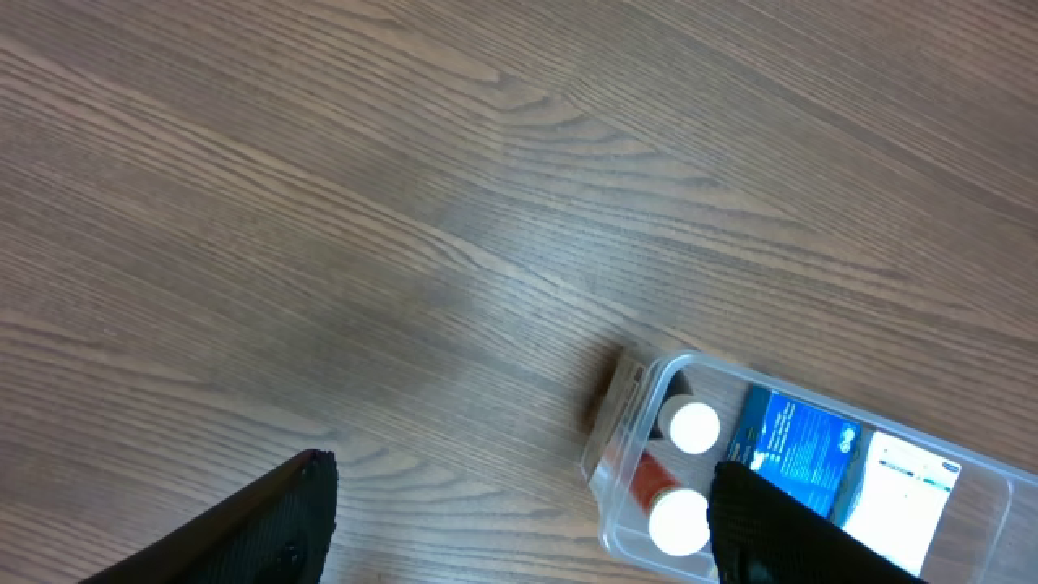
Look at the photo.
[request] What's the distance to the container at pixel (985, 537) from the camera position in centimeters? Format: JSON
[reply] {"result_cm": 46.6}
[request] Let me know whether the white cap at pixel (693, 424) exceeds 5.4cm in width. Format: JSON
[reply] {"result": false}
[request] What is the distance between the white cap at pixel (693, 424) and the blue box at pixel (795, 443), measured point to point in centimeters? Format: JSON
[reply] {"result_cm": 15.6}
